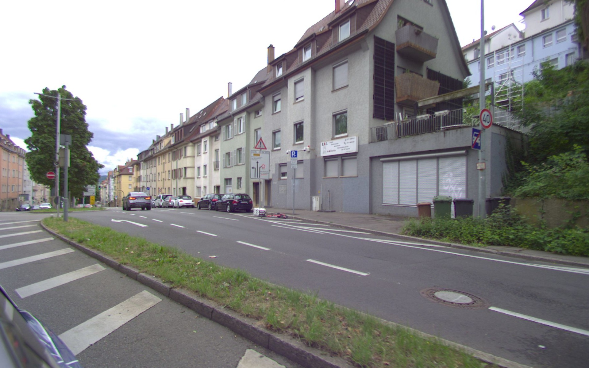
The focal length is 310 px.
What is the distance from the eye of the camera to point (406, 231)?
985cm

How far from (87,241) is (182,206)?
26932 mm

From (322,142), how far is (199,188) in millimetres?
26256

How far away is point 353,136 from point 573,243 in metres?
12.0

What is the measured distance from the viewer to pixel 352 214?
705 inches

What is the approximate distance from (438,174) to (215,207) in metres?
17.4

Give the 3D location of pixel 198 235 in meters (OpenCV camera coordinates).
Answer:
(-3.15, 1.77, 10.60)

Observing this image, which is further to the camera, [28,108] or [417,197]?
[28,108]

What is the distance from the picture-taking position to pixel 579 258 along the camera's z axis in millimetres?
6479

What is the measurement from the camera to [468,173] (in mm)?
12671

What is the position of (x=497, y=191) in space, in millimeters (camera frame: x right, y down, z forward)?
(8120, 326, 11971)

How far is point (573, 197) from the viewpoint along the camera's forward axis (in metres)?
7.32

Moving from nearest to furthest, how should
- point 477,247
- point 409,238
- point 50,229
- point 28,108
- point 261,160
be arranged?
point 477,247 < point 409,238 < point 50,229 < point 261,160 < point 28,108

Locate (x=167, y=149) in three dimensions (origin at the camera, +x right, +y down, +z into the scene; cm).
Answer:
(-2049, -549, 5143)

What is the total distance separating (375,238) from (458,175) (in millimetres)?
5667

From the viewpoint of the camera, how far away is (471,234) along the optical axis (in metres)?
8.51

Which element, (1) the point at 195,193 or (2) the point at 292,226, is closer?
(2) the point at 292,226

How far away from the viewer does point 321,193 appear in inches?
800

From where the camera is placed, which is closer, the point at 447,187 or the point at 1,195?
the point at 447,187

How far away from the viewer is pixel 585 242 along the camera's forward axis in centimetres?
690

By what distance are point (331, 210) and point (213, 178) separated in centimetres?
2159

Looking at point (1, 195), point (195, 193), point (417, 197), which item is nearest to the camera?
point (417, 197)

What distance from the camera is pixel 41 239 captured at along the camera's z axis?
32.7ft
